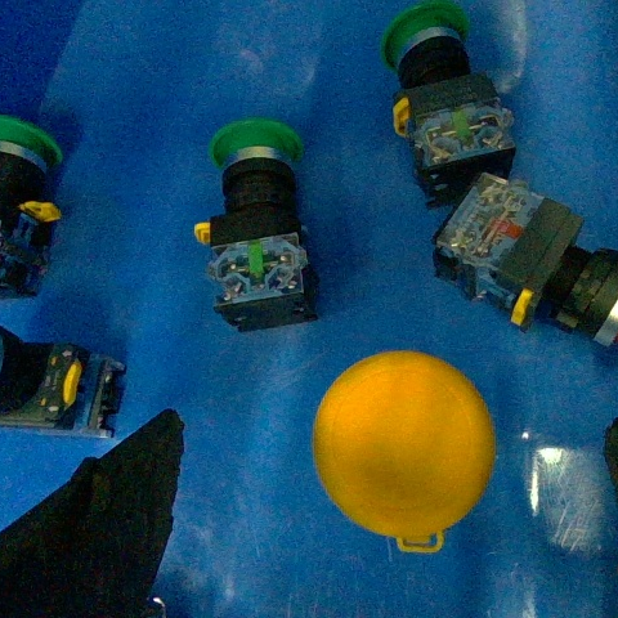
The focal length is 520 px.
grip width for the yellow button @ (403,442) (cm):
4
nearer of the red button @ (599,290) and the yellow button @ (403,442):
yellow button
